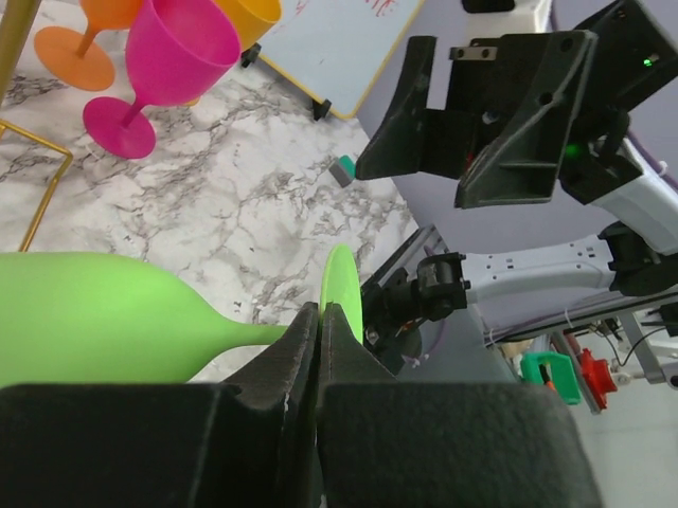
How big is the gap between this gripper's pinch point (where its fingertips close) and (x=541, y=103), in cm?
19.6

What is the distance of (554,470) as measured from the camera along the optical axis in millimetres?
29

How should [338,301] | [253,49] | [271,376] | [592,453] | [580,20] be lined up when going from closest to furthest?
[271,376] < [338,301] < [253,49] < [580,20] < [592,453]

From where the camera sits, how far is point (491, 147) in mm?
242

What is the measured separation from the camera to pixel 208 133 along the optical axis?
54.2cm

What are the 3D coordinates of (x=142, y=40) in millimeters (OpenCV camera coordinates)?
(-163, -178, 335)

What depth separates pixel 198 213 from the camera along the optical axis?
487 mm

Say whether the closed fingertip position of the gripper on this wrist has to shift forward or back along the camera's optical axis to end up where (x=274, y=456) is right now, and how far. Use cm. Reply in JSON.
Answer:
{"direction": "back", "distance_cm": 9.6}

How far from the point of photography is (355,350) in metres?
0.10

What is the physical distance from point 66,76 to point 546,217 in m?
0.80

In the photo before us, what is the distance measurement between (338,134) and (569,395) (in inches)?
34.11

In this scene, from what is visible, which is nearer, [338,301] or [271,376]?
[271,376]

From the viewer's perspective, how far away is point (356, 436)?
0.100 ft

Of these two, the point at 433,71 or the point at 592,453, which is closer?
the point at 433,71

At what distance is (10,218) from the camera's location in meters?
0.34

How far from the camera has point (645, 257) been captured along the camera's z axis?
0.52 m

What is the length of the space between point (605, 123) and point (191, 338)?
1.153 feet

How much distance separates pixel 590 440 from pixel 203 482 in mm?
3291

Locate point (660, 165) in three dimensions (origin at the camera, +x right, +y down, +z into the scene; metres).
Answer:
(0.330, -0.097, 0.426)

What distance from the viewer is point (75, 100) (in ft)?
1.38

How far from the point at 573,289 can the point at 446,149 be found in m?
0.67

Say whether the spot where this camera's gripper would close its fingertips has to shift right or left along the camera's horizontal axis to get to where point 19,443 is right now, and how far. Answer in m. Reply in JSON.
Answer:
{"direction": "left", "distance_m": 0.017}

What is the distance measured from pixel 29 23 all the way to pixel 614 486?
302.6cm

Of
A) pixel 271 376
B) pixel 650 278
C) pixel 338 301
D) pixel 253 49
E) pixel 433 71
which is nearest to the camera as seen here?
pixel 271 376

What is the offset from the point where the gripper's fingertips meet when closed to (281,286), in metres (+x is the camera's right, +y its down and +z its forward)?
(-0.073, 0.017, 0.396)

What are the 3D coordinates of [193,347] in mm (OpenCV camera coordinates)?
(-63, 37, 175)

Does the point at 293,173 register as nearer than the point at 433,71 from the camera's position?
Yes
